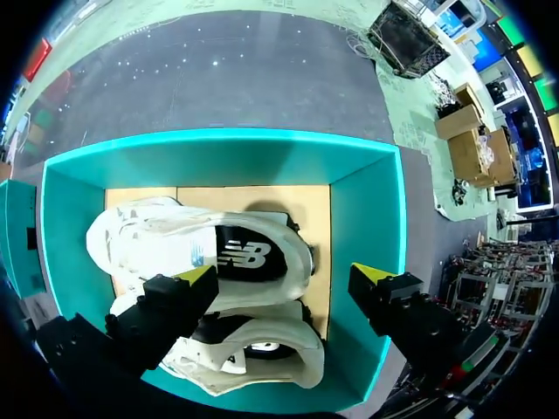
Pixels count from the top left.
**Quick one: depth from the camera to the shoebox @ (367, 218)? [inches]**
6.7

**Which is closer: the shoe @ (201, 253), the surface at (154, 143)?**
surface at (154, 143)

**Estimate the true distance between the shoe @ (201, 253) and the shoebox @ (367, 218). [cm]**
15.7

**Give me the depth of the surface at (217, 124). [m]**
0.983

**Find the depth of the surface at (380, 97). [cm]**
124.9

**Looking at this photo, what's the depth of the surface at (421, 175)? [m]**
0.313

